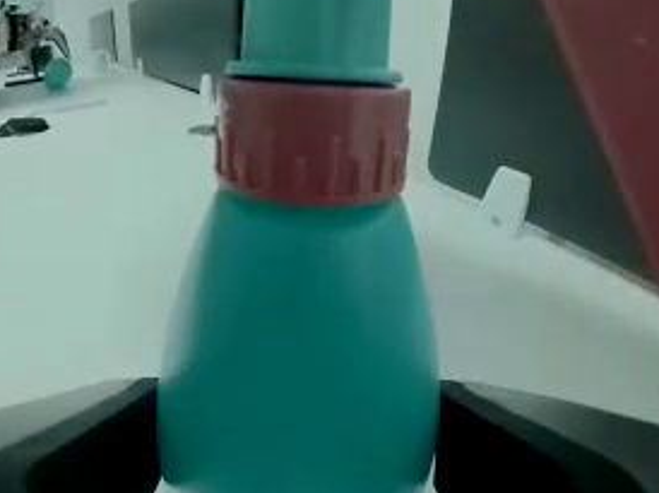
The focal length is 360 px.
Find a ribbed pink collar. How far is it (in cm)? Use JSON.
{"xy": [313, 143], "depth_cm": 6.5}
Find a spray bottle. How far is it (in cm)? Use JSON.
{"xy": [297, 373], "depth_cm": 6.7}
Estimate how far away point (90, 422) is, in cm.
6.6
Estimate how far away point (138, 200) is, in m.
0.330
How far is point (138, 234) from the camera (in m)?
0.279
